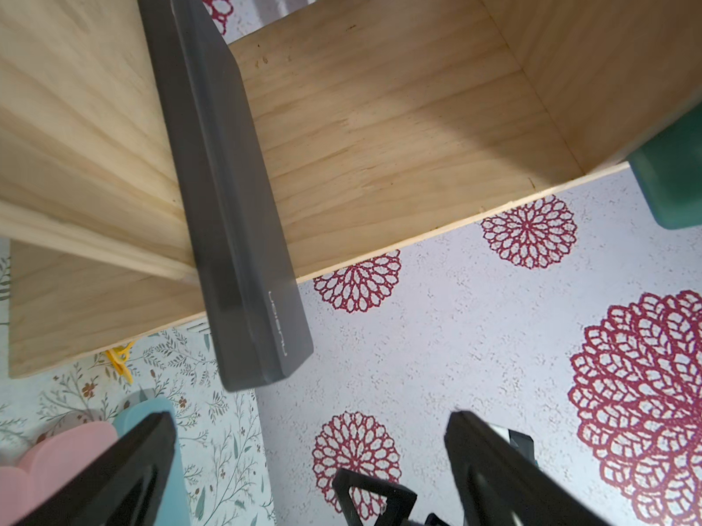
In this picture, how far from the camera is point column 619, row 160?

17.0 centimeters

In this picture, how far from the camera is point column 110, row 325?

19.7 centimeters

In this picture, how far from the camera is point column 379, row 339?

64.9 centimeters

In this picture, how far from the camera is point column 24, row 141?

5.8 centimeters

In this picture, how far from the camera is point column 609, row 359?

59.3 centimeters

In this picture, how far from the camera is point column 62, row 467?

21.5 centimeters

